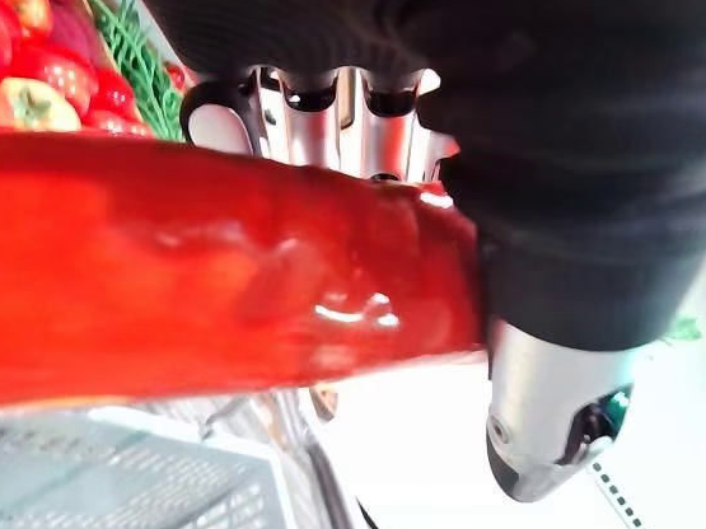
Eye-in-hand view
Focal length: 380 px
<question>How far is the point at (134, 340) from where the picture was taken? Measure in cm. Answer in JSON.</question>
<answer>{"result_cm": 8.2}</answer>
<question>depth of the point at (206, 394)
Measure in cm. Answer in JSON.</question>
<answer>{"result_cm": 9.0}</answer>
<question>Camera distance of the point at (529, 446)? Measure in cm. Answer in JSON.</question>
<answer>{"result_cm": 8.6}</answer>
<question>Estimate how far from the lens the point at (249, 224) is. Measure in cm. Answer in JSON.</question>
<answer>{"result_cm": 8.2}</answer>
